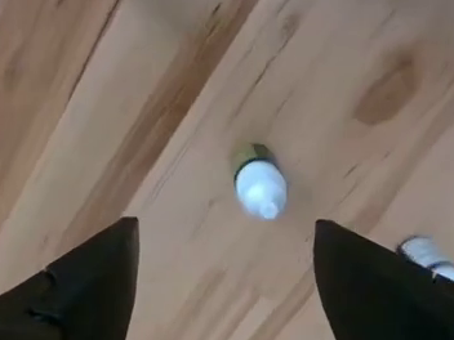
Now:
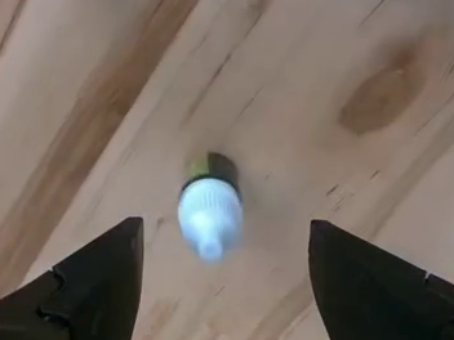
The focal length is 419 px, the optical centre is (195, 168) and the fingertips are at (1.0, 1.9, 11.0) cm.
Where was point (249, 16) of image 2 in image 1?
[283, 34]
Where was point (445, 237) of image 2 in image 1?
[444, 204]
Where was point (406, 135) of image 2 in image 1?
[409, 124]
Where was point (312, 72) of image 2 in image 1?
[333, 77]
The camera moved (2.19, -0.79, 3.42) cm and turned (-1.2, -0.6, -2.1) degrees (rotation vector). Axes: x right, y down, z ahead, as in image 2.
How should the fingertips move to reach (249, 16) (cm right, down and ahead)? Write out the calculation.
Match in image 1: (283, 34)
Lens distortion: small
With the camera's turn undone = (283, 34) rotated by (1.2, 0.6, 2.1) degrees = (293, 27)
Disparity in x = 293 − 249 = 44 px
Pixels from centre = 293 − 195 = 98 px
Depth = (focal length × move right − pixels from centre × move ahead) ÷ disparity = (419 × 2.19 − 98 × 3.42) ÷ 44 = (917.61 − 335.16) ÷ 44 = 582.45 ÷ 44 = 13.2 cm
Right of the camera = (x − centre x) × depth ÷ focal length = (249 − 195) × 13.2 ÷ 419 = 1.7 cm
Down from the camera = (y − centre y) × depth ÷ focal length = (16 − 168) × 13.2 ÷ 419 = -4.8 cm
From the fingertips = (right, down, depth) − fingertips = (1.7, -4.8, 13.2) − (1.0, 1.9, 11.0) = (0.7, -6.7, 2.2) cm
Between the fingers? no
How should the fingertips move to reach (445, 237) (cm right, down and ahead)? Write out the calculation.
Match in image 1: (444, 204)
Lens distortion: small
With the camera's turn undone = (444, 204) rotated by (1.2, 0.6, 2.1) degrees = (448, 205)
Disparity in y = 205 − 237 = -32 px
Pixels from centre = 205 − 168 = 37 px
Depth = (focal length × move down − pixels from centre × move ahead) ÷ disparity = (419 × (-0.79) − 37 × 3.42) ÷ (-32) = (-331.01 − 126.54) ÷ (-32) = -457.55 ÷ (-32) = 14.3 cm
Right of the camera = (x − centre x) × depth ÷ focal length = (445 − 195) × 14.3 ÷ 419 = 8.5 cm
Down from the camera = (y − centre y) × depth ÷ focal length = (237 − 168) × 14.3 ÷ 419 = 2.4 cm
From the fingertips = (right, down, depth) − fingertips = (8.5, 2.4, 14.3) − (1.0, 1.9, 11.0) = (7.5, 0.5, 3.3) cm
Between the fingers? no
